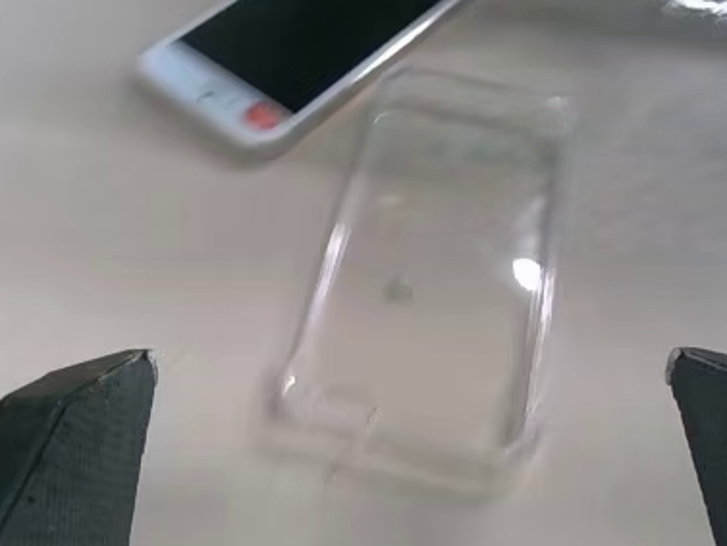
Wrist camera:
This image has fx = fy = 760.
Which one is less deep in the scene, the surface at (373, 479) or the surface at (64, 465)?
Answer:
The surface at (64, 465).
Which one is less deep in the scene, the surface at (417, 0) or the surface at (307, 429)?
Answer:
The surface at (307, 429).
Which one is less deep in the scene, the surface at (195, 89) or the surface at (33, 465)?
Answer:
The surface at (33, 465).
Let me know the depth of the surface at (215, 172). Measure in m. No need to be exact.
Answer:
0.22 m.
Report the point-to-point distance between the surface at (307, 429) and the surface at (33, 465). Measure in m. No need to be exact.
Answer:
0.11 m.
